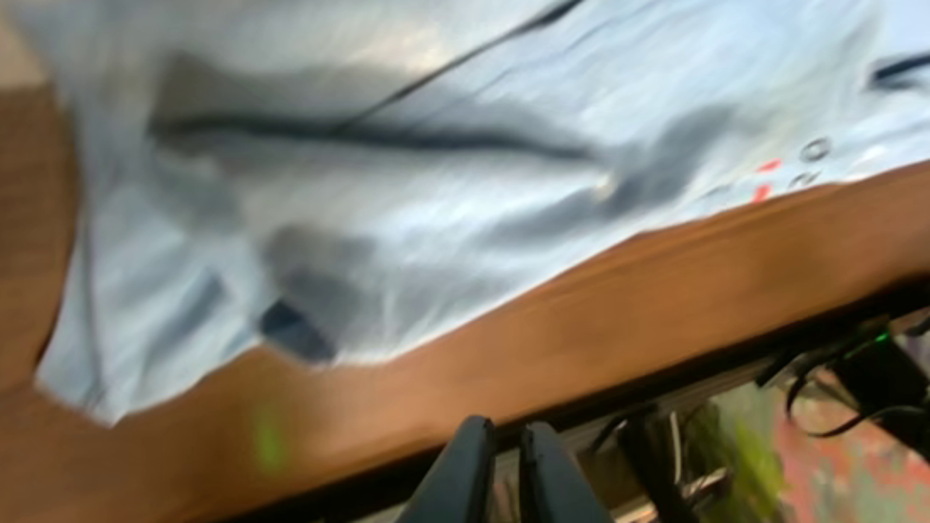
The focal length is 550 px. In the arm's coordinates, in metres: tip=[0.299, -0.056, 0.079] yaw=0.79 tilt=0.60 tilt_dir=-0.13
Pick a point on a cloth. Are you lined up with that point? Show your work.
Cloth: pixel (394, 119)
Spot straight below the gripper: (388, 146)
Offset right in the image ~ 0.004 m
Offset up in the image ~ 0.000 m
Image right, in the arm's axes = (cos(yaw), sin(yaw)) = (cos(0.79), sin(0.79)) = (0.704, 0.710)
Image up, in the arm's axes = (-sin(yaw), cos(yaw)) = (-0.710, 0.704)
Move = offset right * image right + offset up * image up = 0.004 * (0.704, 0.710) + 0.000 * (-0.710, 0.704) = (0.003, 0.003) m
Target = tip + move = (0.299, -0.056) + (0.003, 0.003) = (0.302, -0.053) m
Distance to move = sqrt(0.003**2 + 0.003**2) = 0.004 m
Lined up (within 0.02 m)? 0.004 < 0.02, so yes
